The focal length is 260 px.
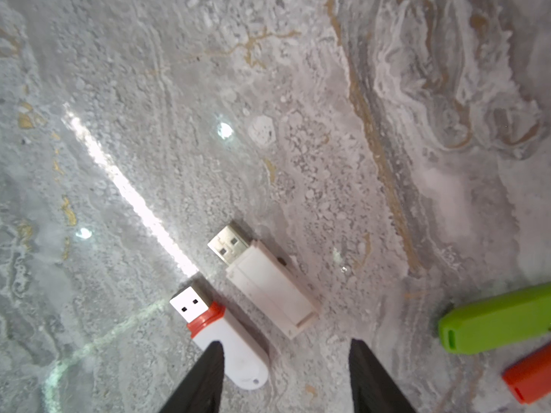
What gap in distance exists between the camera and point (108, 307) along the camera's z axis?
0.115 metres

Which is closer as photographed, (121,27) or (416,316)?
(121,27)

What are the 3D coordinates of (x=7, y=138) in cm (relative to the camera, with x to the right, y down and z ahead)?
(-9.8, -2.3, 9.7)

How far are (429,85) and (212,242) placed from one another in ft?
0.323

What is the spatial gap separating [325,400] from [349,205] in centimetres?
9.7

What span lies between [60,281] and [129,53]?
91mm

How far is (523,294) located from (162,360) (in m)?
0.169

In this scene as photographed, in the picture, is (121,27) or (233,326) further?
(233,326)

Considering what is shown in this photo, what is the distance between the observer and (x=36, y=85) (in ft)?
0.306

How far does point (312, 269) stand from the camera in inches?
4.39

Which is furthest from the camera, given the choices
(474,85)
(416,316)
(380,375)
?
(416,316)

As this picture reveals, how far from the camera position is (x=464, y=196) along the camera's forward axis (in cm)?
10.4

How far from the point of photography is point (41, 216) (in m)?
0.105

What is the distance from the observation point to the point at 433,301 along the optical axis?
0.116 m

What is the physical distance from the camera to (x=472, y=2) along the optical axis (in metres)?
0.087

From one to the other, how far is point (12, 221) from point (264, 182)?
0.101 m

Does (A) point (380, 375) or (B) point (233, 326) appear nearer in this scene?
(A) point (380, 375)

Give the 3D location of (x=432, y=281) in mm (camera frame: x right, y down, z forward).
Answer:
(71, 32, 114)

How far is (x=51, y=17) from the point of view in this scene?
8.8 cm

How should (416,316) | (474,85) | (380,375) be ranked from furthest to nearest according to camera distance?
(416,316) → (474,85) → (380,375)

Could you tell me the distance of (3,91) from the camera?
0.094 m

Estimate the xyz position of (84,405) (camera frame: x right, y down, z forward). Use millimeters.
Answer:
(-94, 92, 128)

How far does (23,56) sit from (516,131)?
182 millimetres
